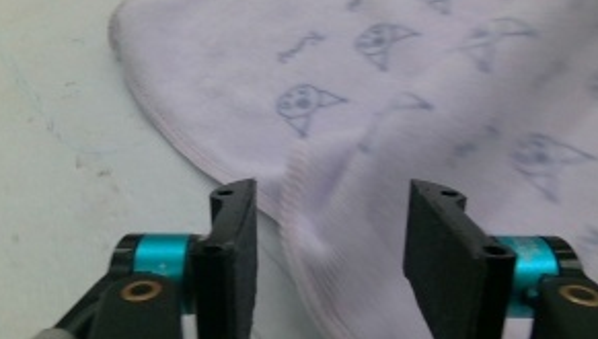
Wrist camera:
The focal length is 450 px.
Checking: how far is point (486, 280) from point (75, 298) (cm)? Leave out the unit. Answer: 13.6
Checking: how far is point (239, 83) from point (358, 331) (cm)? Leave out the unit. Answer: 12.6
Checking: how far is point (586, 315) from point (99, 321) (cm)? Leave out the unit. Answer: 7.0
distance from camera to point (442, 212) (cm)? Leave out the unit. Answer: 9.0
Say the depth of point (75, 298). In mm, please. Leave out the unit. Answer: 151
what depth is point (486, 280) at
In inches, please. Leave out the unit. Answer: 2.8
